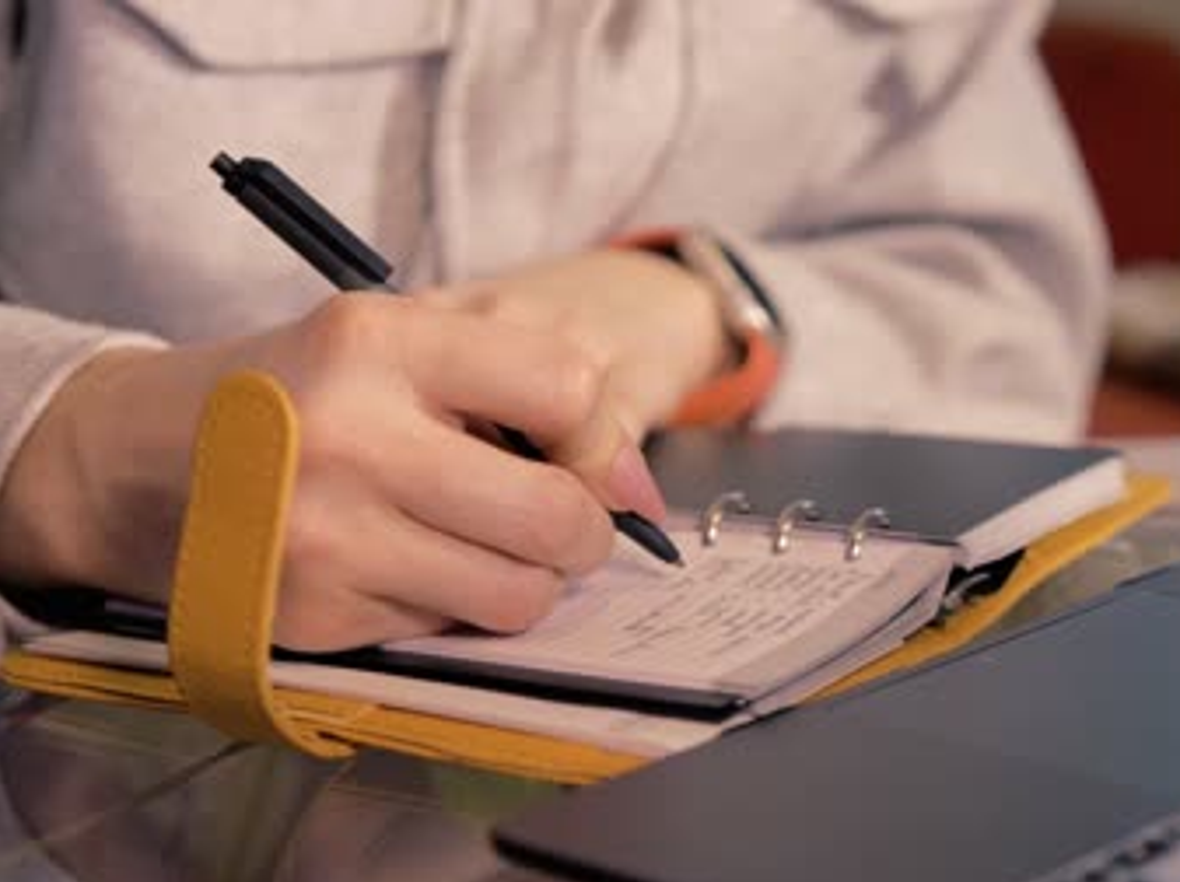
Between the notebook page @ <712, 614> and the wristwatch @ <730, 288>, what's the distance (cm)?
27 cm

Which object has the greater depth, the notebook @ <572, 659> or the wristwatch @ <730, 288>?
The wristwatch

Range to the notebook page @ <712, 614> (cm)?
73 cm

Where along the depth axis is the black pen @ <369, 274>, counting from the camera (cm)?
76 cm

